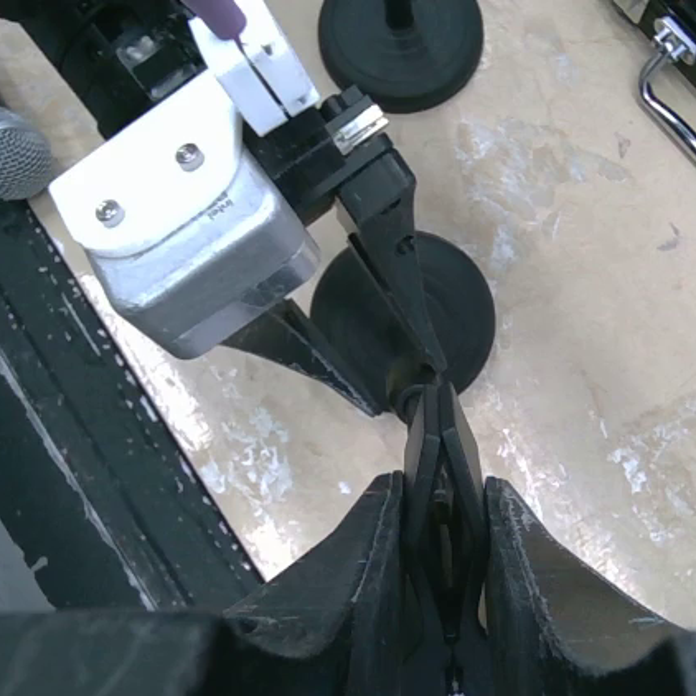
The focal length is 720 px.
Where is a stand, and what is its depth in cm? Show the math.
Pixel: (398, 45)
Opposite edges: (322, 56), (480, 56)
Size in the image = 480 − 322 = 158 px
True size ≈ 10.3 cm
Distance = focal length × true size / size in the image = 720 × 10.3 / 158 = 46.9 cm
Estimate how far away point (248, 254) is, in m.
0.15
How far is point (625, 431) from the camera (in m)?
0.45
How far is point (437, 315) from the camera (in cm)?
44.8
